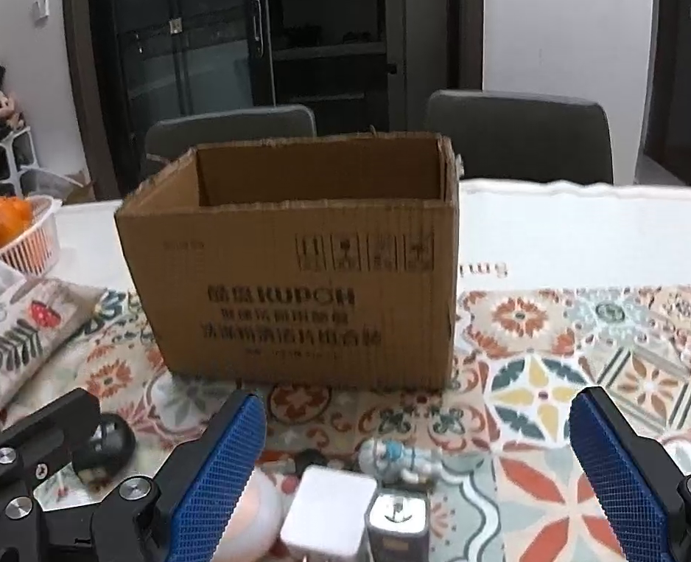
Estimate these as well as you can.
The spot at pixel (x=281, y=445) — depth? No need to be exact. 30 cm
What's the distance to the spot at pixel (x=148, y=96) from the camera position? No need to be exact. 159 cm
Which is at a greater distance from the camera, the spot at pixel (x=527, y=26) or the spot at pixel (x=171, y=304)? the spot at pixel (x=527, y=26)
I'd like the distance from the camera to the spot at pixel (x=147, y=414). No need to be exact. 33 cm
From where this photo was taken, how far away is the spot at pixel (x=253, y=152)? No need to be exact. 39 cm
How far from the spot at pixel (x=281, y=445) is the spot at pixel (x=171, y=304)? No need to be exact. 13 cm
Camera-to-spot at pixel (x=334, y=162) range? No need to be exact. 38 cm
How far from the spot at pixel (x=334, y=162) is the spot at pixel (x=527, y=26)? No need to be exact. 120 cm
